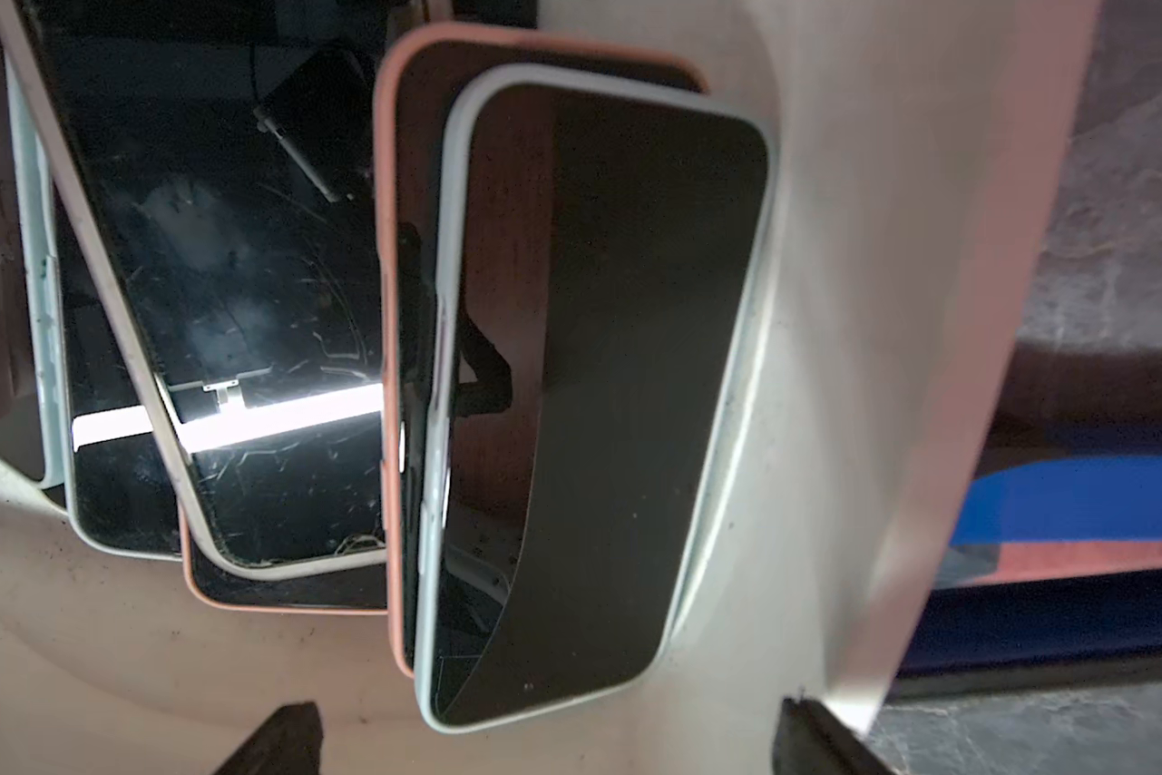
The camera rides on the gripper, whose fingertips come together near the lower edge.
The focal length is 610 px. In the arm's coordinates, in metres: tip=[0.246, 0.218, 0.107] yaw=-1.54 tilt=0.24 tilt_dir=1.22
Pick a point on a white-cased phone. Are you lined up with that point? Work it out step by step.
White-cased phone: at (604, 389)
Going straight down, the gripper lands at: (604, 496)
Offset right in the image ≈ -0.001 m
Offset up in the image ≈ 0.028 m
Image right, in the arm's axes = (cos(yaw), sin(yaw)) = (cos(-1.54), sin(-1.54)) = (0.031, -1.000)
Image up, in the arm's axes = (-sin(yaw), cos(yaw)) = (1.000, 0.031)
Move = offset right × image right + offset up × image up = -0.001 × (0.031, -1.000) + 0.028 × (1.000, 0.031) = (0.028, 0.002) m
Goal = tip + move = (0.246, 0.218) + (0.028, 0.002) = (0.274, 0.220) m
Distance to move = √(0.028² + 0.002²) = 0.028 m
Lined up (within 0.02 m)? 0.028 ≥ 0.02, so no
